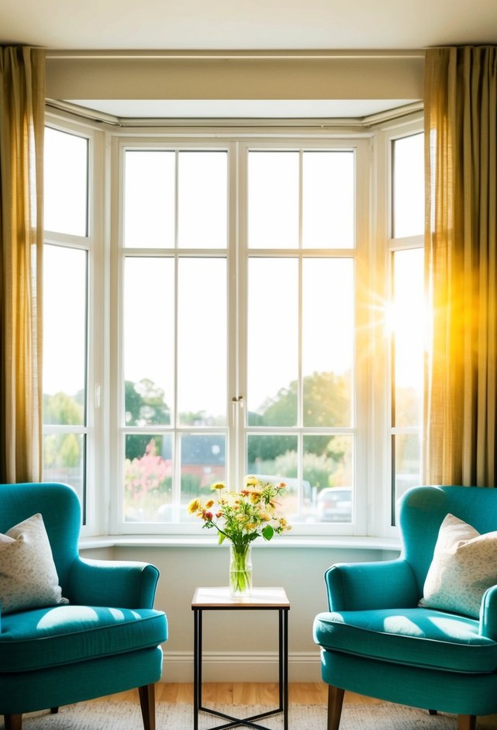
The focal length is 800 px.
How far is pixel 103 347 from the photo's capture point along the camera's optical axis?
4.24 m

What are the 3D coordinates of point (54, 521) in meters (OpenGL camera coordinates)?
(-0.86, -0.70, -3.57)

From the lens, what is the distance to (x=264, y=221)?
4.34m

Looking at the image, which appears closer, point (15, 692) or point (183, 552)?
point (15, 692)

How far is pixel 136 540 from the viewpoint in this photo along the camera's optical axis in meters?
4.04

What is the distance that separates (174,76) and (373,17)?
102cm

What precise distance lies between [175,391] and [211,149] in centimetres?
132

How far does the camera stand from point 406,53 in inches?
156

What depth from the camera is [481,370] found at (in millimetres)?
3786

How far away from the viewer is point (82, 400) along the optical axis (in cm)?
420

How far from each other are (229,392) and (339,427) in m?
0.61

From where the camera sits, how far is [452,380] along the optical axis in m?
3.80

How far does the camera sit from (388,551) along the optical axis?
399 centimetres

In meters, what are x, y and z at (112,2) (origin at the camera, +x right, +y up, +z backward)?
(-0.58, 1.55, -3.47)

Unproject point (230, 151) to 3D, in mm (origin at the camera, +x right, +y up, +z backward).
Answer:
(-96, 1146, -4345)

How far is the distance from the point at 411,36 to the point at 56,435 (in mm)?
2600

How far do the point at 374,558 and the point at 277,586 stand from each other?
51 centimetres

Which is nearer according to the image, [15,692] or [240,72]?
[15,692]

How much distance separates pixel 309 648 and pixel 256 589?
2.09 feet

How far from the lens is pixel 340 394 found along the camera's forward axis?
14.1 ft
